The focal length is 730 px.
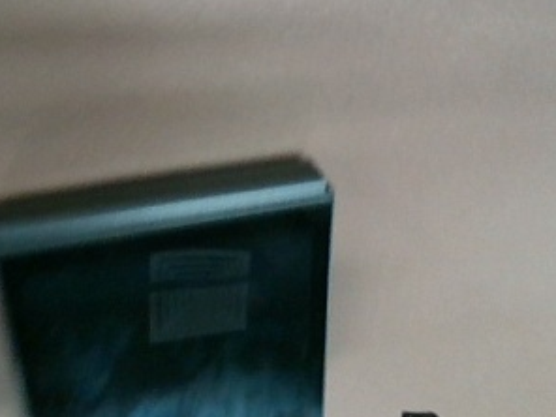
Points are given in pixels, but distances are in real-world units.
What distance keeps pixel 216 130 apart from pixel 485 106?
2.58 inches

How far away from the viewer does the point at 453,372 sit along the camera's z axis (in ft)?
0.714

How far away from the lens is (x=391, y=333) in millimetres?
202

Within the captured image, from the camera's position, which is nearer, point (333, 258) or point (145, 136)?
point (145, 136)

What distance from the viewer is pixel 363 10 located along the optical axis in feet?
0.504

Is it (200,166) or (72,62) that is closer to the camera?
(72,62)

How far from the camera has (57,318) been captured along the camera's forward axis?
15.8cm

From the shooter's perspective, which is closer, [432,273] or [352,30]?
[352,30]

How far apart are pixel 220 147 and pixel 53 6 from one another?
0.153 ft

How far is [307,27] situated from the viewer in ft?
0.497

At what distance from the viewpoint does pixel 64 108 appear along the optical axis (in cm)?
14.4

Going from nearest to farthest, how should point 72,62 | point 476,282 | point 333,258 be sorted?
point 72,62 → point 333,258 → point 476,282

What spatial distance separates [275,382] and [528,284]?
0.077m

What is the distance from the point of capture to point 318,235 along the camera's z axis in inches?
6.69

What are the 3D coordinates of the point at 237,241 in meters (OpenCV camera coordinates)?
(-0.009, 0.007, 0.162)

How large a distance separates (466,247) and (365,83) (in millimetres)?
58

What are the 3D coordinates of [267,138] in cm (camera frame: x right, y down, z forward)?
(-0.2, -1.6, 16.2)

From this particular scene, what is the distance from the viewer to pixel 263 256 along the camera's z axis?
0.167 metres

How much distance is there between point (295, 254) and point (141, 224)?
37 millimetres

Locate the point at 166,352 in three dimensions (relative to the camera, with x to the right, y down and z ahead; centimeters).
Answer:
(-2.6, 3.3, 17.0)

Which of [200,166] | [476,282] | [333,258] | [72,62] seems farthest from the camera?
[476,282]

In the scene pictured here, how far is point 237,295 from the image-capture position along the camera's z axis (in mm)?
169

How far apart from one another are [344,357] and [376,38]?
0.089 m
